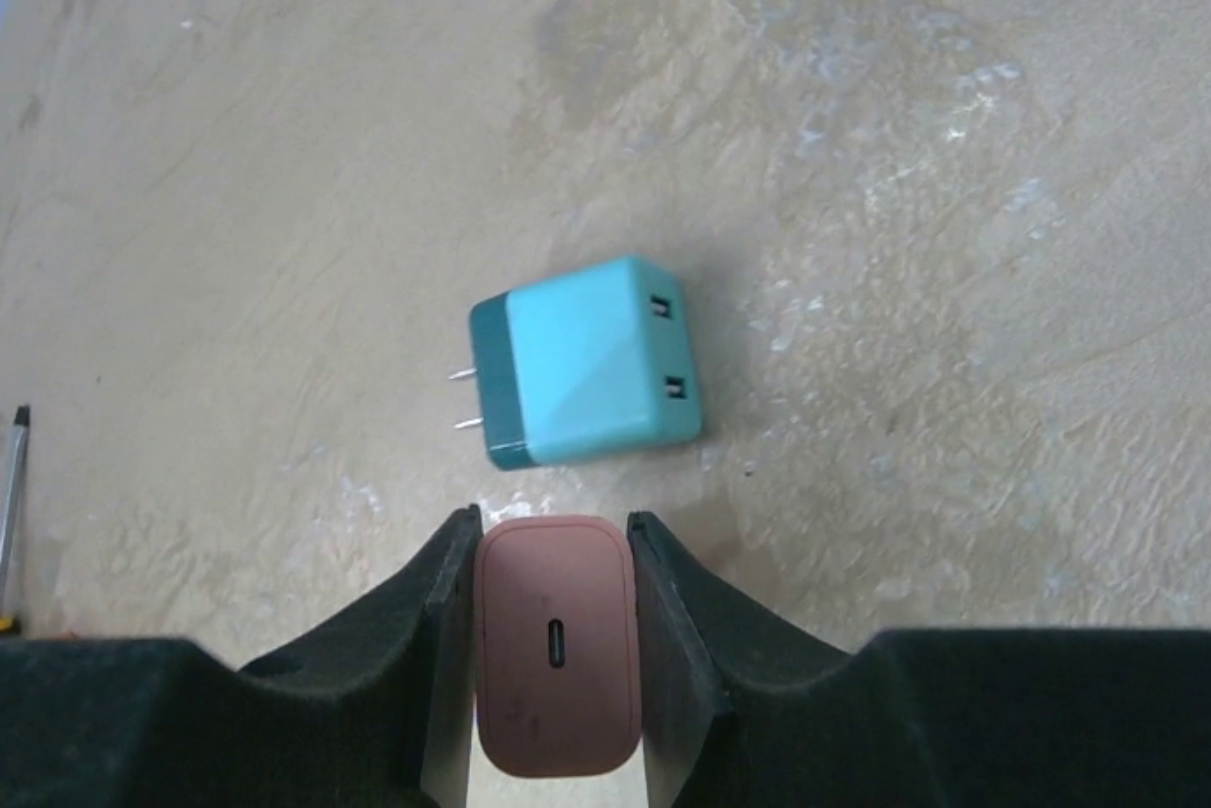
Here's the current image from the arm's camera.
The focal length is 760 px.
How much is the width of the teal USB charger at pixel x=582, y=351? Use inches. roughly 1.9 inches
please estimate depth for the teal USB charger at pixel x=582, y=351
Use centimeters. roughly 16.1 centimeters
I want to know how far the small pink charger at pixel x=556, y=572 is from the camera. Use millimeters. roughly 127 millimeters
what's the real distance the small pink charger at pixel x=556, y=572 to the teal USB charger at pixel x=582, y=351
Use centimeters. roughly 5.1 centimeters
